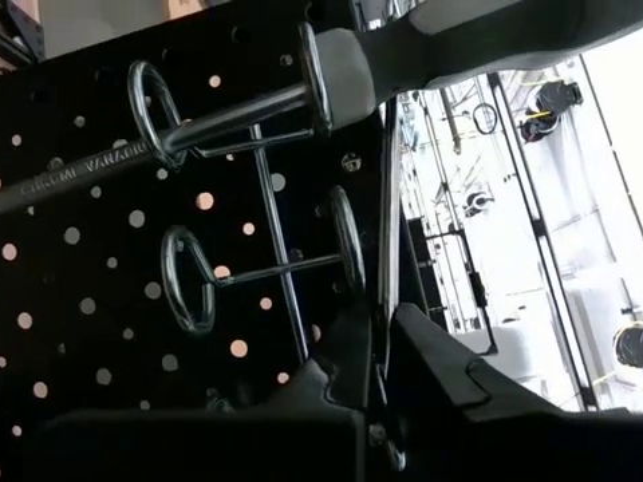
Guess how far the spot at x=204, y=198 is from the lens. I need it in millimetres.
Its depth is about 178 mm.
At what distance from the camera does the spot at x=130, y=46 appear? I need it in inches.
It's 7.4 in away.
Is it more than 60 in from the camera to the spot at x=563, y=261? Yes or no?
yes
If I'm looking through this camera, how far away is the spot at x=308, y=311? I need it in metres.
The depth is 0.169 m.
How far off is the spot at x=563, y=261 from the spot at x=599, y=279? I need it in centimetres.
About 30.6 cm.
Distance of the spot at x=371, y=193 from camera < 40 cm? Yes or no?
yes
